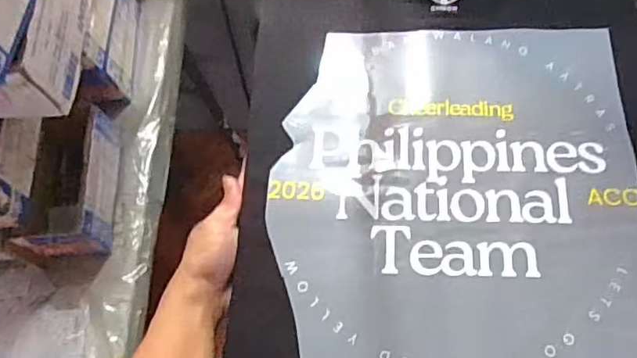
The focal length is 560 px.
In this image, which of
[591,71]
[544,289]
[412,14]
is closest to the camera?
[544,289]

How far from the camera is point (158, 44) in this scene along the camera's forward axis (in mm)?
805

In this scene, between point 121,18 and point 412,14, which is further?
point 121,18

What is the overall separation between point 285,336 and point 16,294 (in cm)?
37.7

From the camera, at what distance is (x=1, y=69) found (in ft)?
1.595

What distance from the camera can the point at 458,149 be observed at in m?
0.537

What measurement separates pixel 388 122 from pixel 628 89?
24.4 centimetres

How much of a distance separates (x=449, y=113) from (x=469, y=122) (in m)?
0.022

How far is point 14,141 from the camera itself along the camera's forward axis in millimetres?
601

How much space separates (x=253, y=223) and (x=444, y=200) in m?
0.182

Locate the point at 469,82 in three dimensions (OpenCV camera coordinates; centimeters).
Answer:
(15.6, -9.9, 56.5)

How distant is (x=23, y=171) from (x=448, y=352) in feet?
1.545

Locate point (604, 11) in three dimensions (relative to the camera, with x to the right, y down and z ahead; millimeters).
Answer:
(307, -180, 577)

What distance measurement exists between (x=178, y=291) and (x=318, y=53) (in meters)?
0.278

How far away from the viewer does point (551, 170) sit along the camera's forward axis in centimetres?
51.8

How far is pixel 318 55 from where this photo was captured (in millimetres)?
595

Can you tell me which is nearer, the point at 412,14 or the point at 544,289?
the point at 544,289

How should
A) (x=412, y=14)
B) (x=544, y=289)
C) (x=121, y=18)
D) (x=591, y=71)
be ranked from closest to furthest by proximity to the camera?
(x=544, y=289) → (x=591, y=71) → (x=412, y=14) → (x=121, y=18)

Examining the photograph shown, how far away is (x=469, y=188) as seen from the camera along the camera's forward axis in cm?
52.2

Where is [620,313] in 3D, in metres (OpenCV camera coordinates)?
(0.261, 0.117, 0.460)

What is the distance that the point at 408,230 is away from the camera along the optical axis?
51.4cm

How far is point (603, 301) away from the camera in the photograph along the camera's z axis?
0.467m

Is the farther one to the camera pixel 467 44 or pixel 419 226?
pixel 467 44
